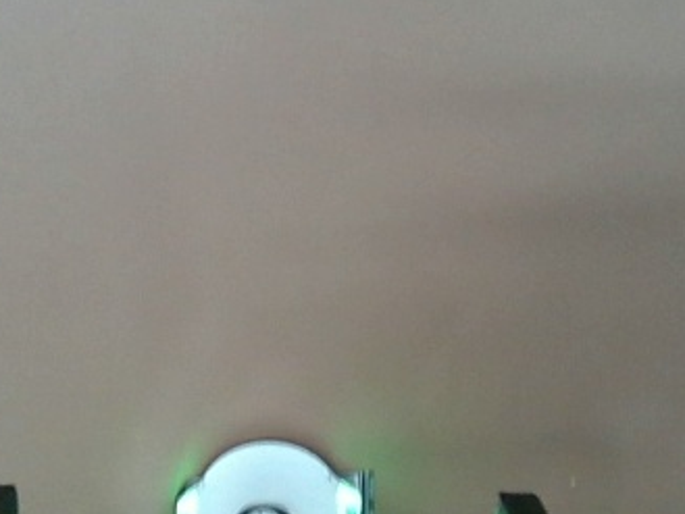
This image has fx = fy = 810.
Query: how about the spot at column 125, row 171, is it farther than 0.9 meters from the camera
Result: No.
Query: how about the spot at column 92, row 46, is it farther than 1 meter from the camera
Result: No.
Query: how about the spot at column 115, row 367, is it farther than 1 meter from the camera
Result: No.
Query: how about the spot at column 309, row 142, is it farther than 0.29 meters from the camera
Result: Yes.
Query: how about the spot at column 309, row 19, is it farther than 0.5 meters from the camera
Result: Yes.
